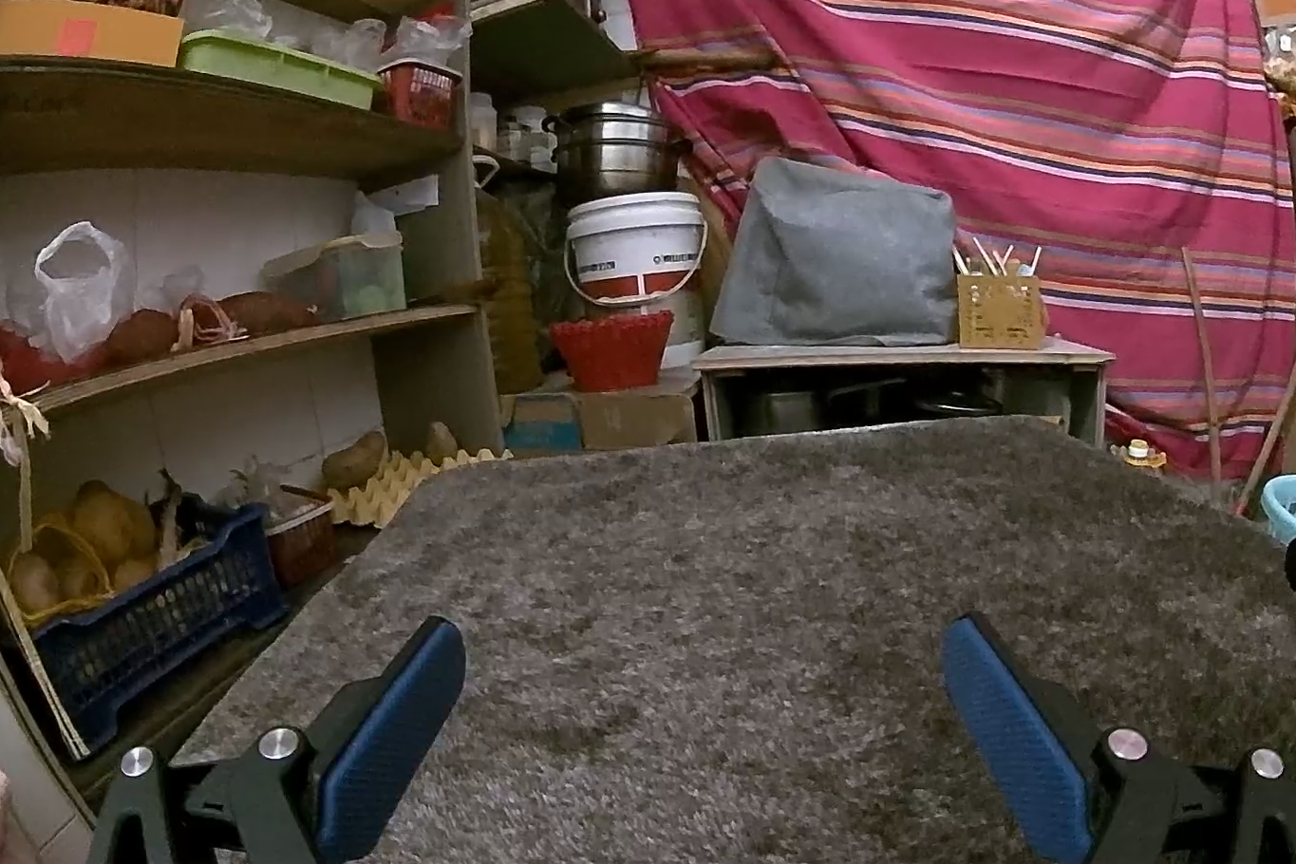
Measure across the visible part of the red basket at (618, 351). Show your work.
Physical span ≈ 17.8 cm
Edges: (566, 359), (665, 346)
Span in the image = √((665 - 566)² + (359 - 346)²) = 100 px
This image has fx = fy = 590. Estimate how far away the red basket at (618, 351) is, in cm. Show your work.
Distance from the camera = focal length × physical span / span in the image = 590 × 17.8 / 100 = 105.0 cm
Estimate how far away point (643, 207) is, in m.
1.11
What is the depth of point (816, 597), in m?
0.34
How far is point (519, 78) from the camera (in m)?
1.13
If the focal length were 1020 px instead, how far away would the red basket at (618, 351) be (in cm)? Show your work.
Distance from the camera = focal length × physical span / span in the image = 1020 × 17.8 / 100 = 181.6 cm
